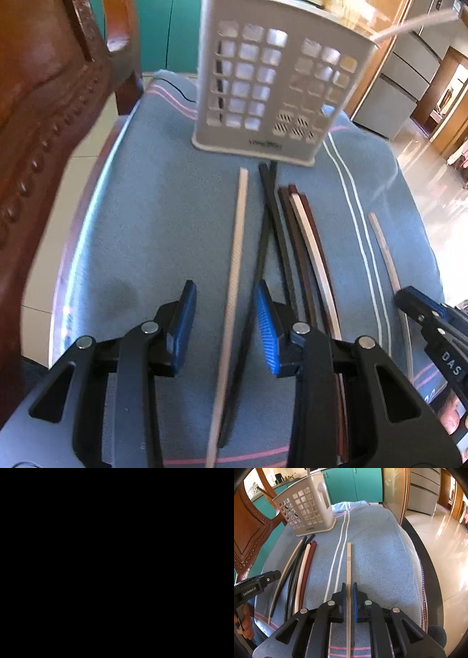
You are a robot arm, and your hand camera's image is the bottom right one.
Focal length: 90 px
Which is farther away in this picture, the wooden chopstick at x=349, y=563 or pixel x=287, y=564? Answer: pixel x=287, y=564
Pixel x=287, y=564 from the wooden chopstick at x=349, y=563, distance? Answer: about 0.159 meters
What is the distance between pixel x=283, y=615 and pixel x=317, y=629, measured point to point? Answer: about 0.145 meters
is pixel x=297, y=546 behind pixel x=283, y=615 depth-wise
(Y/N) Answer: Y
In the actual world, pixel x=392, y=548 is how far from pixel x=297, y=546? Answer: about 0.228 meters
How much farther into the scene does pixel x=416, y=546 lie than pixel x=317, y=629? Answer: about 0.640 meters
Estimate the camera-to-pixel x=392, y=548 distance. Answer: about 0.151 meters
